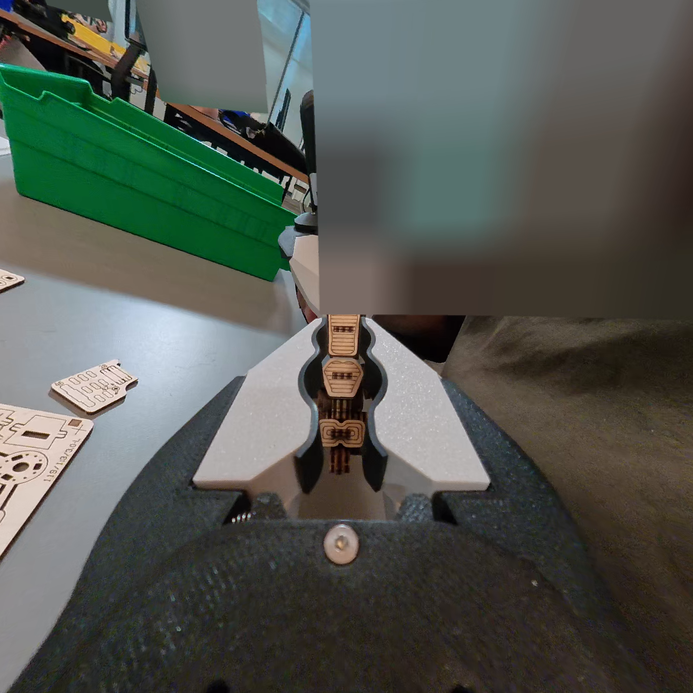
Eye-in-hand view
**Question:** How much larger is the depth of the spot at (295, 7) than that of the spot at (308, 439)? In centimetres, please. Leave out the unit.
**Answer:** 476.4

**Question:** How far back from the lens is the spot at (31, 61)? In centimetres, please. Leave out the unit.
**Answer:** 188.0

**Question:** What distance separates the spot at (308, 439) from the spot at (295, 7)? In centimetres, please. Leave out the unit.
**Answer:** 745.0

